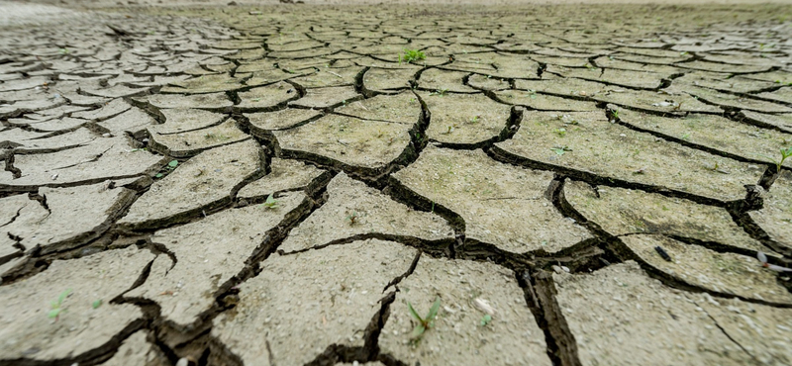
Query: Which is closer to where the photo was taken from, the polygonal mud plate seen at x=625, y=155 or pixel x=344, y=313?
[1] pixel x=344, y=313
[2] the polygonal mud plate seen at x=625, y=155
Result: 1
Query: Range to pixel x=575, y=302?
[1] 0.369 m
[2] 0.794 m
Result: 1
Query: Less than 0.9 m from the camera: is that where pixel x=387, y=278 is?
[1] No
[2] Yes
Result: 2
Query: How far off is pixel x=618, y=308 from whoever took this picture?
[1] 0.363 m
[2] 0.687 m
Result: 1
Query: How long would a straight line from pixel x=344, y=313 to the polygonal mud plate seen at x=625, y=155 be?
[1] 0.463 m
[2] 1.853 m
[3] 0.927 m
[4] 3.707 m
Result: 1
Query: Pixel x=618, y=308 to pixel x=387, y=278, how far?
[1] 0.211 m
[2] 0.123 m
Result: 1
